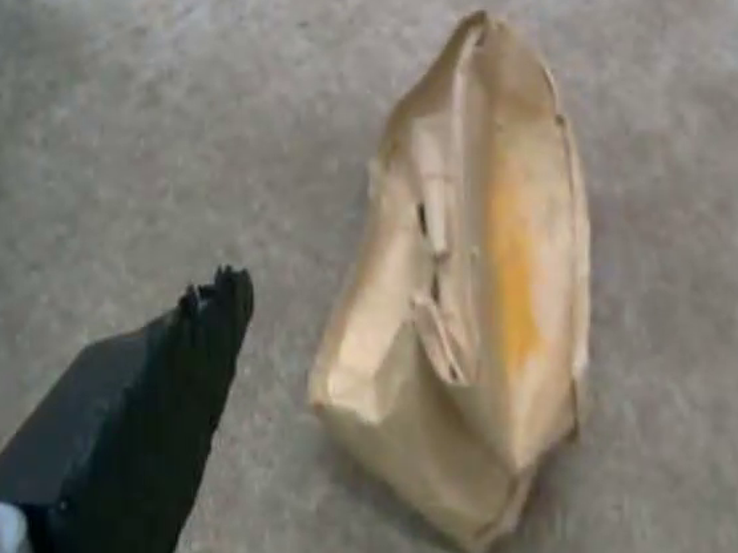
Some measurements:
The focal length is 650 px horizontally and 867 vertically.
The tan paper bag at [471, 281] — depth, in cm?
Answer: 23.0 centimetres
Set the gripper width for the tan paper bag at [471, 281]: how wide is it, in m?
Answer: 0.095 metres
